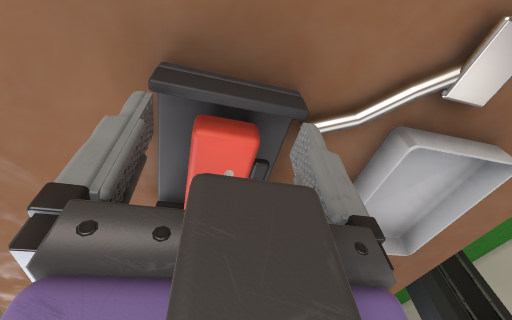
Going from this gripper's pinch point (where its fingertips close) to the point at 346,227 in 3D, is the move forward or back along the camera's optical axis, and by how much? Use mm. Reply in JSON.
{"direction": "back", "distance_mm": 73}

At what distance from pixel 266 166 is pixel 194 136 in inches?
2.09

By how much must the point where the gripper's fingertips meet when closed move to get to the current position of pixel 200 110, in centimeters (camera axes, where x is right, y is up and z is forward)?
(-2.3, 1.5, 2.0)

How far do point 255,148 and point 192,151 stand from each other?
42 millimetres

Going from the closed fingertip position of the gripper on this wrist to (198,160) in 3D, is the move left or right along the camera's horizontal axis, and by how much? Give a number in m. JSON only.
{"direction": "left", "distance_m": 0.022}

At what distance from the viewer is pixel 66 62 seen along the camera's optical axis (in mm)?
158

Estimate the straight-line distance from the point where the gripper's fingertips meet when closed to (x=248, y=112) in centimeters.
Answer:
3.0

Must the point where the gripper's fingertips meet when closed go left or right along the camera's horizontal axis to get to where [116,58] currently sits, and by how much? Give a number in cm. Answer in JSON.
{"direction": "left", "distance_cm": 7.3}

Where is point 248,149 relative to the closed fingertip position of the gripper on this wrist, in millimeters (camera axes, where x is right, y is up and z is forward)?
(12, -14, 5)

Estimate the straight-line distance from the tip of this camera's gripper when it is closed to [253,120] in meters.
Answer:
0.034

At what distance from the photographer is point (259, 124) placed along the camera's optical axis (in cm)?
18.8

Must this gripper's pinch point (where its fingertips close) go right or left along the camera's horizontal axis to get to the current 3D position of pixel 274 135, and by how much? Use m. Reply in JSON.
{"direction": "right", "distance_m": 0.032}

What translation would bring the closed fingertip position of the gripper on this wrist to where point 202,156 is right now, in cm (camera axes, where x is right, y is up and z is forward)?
(-1.9, -1.9, 0.6)

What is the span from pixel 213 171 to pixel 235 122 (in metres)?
0.038

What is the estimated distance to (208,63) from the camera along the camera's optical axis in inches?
6.48

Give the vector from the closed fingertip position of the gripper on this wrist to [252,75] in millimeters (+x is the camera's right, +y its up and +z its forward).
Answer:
(15, 39, 16)

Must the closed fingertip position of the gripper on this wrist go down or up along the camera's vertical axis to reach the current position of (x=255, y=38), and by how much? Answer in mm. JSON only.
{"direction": "up", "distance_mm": 57}

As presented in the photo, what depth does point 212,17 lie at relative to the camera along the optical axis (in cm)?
14.7

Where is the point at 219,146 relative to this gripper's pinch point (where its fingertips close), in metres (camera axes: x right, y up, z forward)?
(-0.007, -0.012, 0.002)

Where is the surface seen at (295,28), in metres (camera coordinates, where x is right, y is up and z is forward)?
(0.025, 0.083, 0.154)
